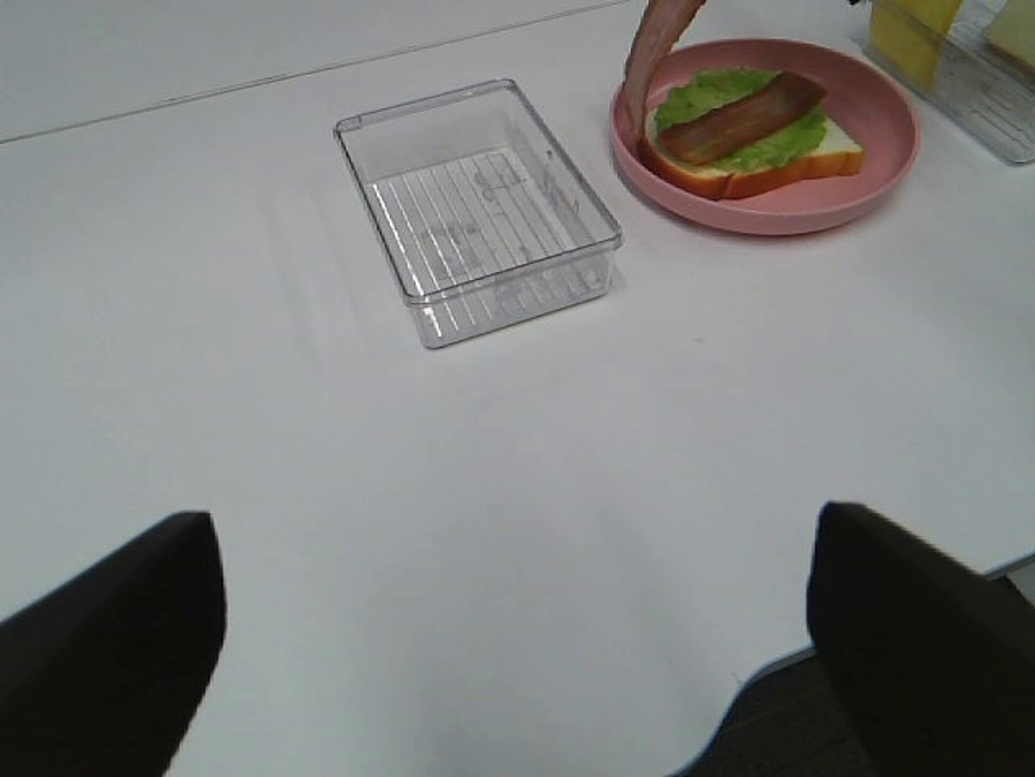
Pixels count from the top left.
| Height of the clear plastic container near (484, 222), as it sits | 4.6 centimeters |
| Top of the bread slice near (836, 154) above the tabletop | 2.4 centimeters |
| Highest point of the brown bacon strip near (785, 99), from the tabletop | 3.7 centimeters |
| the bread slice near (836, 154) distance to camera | 54.2 centimeters |
